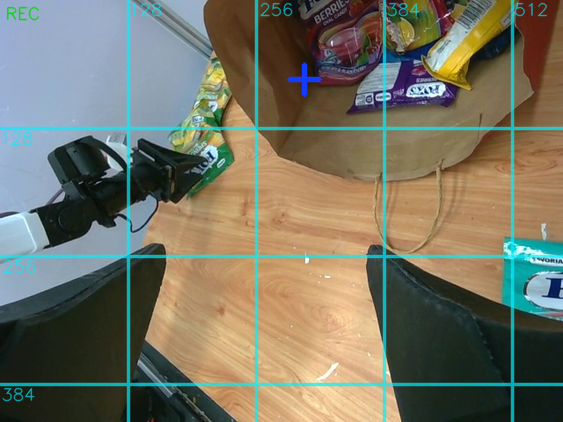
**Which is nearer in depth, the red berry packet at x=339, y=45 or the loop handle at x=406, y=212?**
The loop handle.

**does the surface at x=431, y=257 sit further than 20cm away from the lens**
Yes.

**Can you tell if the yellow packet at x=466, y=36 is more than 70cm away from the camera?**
No.

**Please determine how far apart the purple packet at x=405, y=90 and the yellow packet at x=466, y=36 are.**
8.7cm.

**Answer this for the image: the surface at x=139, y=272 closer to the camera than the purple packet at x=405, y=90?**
Yes.

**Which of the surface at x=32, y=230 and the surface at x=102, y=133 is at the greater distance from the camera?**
The surface at x=102, y=133.

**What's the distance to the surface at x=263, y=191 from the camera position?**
55.4cm.

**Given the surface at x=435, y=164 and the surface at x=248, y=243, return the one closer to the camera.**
The surface at x=435, y=164.

